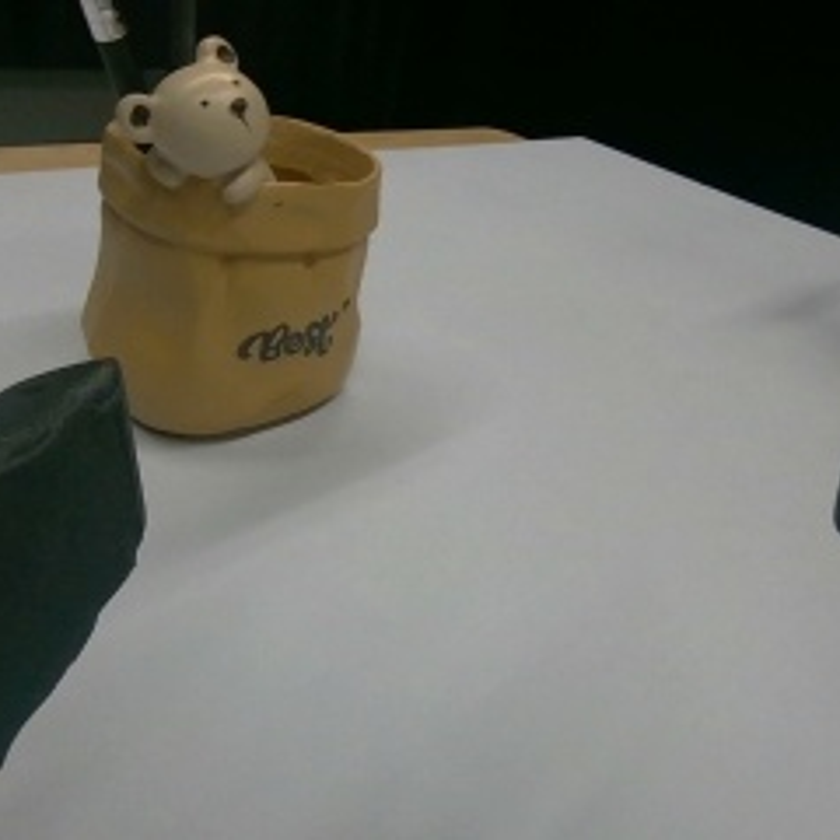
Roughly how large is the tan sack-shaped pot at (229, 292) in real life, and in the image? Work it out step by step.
Real size ≈ 9.8 cm
Edges: (212, 436), (251, 78)
Size in the image = √((251 - 212)² + (436 - 78)²) = 360 px
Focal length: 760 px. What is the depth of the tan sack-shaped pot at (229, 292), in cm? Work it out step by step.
Distance = focal length · real size / size in the image = 760 · 9.8 / 360 = 20.7 cm
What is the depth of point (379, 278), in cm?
35.4
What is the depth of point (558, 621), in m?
0.194
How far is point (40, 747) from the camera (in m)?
0.141
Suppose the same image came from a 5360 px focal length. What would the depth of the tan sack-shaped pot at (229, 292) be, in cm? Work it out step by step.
Distance = focal length · real size / size in the image = 5360 · 9.8 / 360 = 145.9 cm
